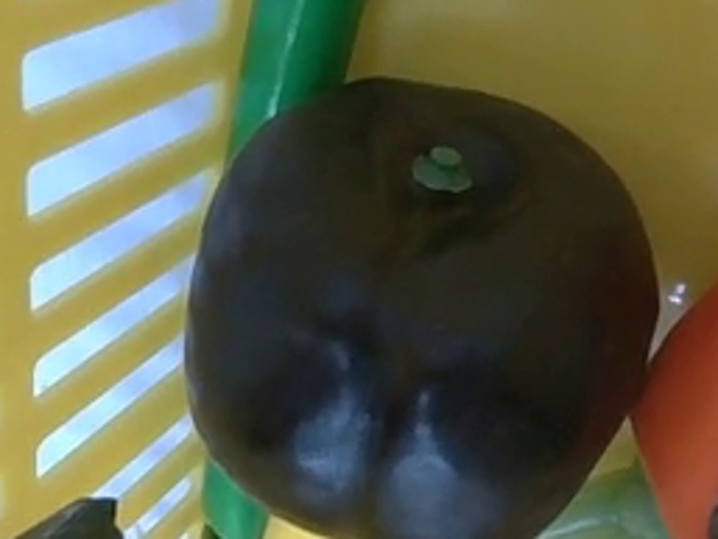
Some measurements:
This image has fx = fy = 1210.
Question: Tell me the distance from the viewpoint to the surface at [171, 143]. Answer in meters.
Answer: 0.180 meters

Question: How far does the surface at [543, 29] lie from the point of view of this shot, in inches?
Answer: 6.8 inches

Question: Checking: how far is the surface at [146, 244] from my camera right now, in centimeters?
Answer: 18.3 centimeters

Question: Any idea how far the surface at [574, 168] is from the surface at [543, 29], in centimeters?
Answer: 2.6 centimeters

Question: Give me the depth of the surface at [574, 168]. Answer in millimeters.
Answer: 158 millimeters

